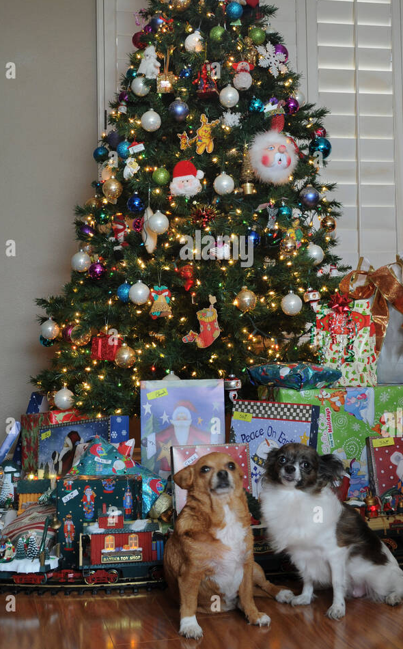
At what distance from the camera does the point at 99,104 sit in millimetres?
4034

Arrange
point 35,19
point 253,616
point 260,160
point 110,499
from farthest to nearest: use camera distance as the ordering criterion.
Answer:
point 35,19, point 260,160, point 110,499, point 253,616

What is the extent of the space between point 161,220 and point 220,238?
26 centimetres

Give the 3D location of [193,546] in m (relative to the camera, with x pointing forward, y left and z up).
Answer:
(1.89, 0.02, -0.55)

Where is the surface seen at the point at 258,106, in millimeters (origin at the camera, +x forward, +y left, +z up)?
(3222, -251, 958)

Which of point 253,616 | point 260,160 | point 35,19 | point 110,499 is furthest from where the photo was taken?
point 35,19

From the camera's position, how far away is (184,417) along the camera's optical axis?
273 centimetres

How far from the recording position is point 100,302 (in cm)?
327

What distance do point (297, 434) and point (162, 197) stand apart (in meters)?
1.22

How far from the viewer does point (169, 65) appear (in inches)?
128

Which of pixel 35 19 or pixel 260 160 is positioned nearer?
pixel 260 160

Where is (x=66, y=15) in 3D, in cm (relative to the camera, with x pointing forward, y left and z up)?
(402, 74, 170)

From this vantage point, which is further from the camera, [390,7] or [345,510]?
[390,7]

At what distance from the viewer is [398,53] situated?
4.32 m

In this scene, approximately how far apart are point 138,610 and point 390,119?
3279 mm

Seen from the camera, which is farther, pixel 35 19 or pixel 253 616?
pixel 35 19

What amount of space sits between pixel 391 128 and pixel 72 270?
2073 mm

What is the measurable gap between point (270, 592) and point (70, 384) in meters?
1.56

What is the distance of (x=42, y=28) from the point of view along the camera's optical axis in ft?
13.1

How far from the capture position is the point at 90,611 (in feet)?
6.75

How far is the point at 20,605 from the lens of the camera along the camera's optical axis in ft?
6.98

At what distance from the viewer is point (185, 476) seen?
6.47 ft

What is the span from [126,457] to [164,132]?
1478 mm
